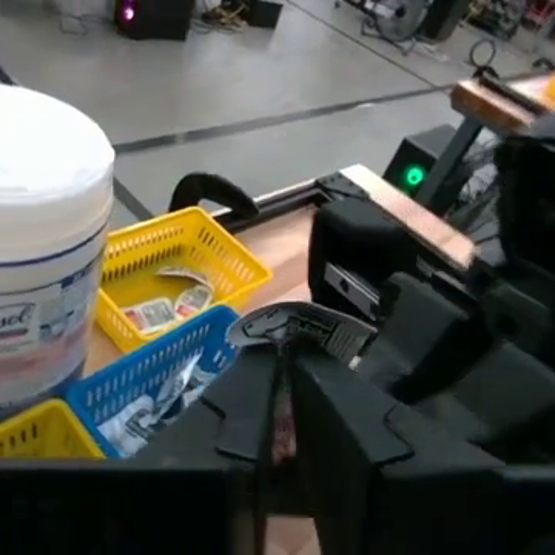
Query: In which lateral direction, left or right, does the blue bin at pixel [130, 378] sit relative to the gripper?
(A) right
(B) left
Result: (B) left
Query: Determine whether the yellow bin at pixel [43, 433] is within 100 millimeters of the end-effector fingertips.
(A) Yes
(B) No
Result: (B) No
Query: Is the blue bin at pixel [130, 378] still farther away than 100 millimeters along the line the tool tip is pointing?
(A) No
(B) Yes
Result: (B) Yes
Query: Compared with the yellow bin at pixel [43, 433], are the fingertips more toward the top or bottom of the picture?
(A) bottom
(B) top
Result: (B) top
